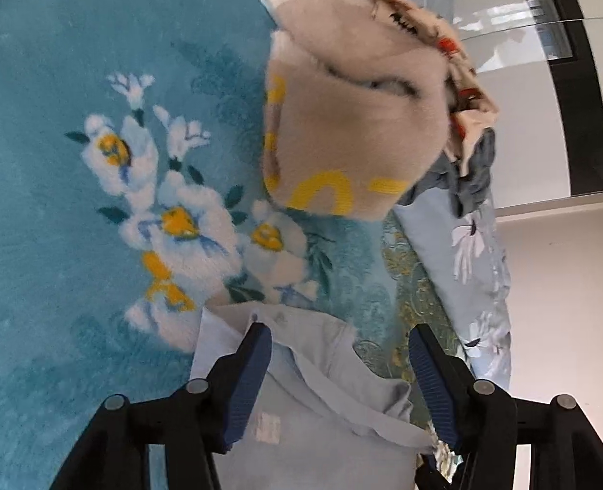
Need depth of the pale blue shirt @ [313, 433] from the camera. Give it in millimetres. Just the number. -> 228
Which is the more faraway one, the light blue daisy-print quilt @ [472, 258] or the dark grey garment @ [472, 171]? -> light blue daisy-print quilt
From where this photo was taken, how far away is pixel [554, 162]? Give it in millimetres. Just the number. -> 1169
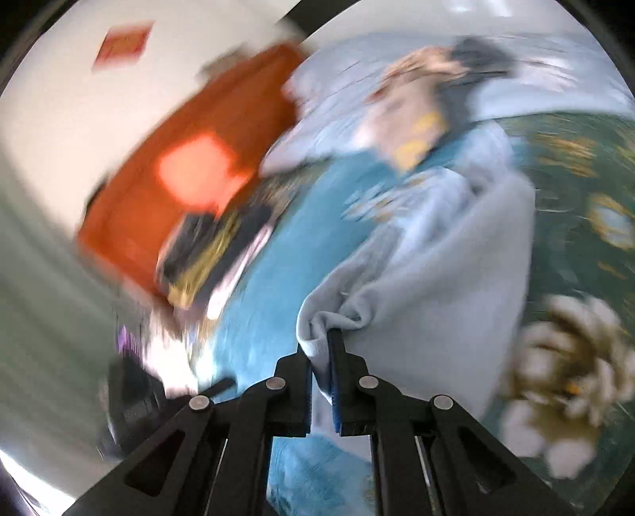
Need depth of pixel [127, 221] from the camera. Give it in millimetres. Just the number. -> 795
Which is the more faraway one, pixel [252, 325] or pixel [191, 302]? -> pixel [191, 302]
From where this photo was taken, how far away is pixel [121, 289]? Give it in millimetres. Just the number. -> 903
